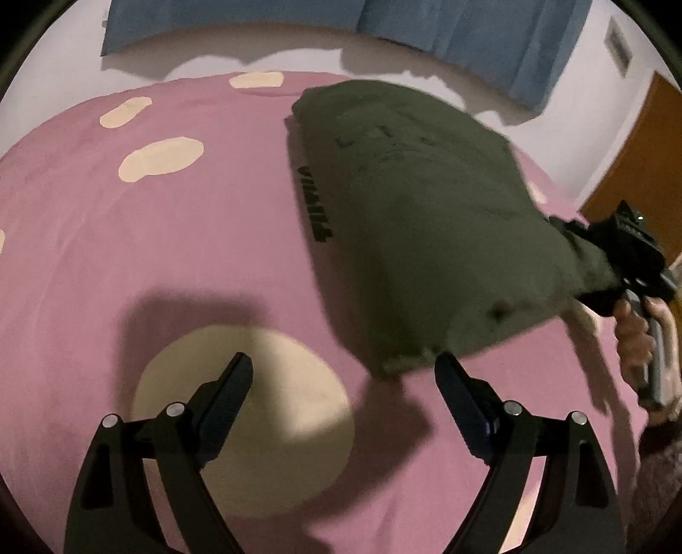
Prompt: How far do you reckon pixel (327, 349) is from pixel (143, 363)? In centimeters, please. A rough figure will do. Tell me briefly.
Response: Straight-line distance, pixel (327, 349) to pixel (143, 363): 11 cm.

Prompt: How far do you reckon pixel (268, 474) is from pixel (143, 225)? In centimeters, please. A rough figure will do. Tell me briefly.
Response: Straight-line distance, pixel (268, 474) to pixel (143, 225): 19 cm.

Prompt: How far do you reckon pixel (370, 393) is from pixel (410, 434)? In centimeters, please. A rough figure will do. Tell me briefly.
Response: Straight-line distance, pixel (370, 393) to pixel (410, 434): 3 cm.

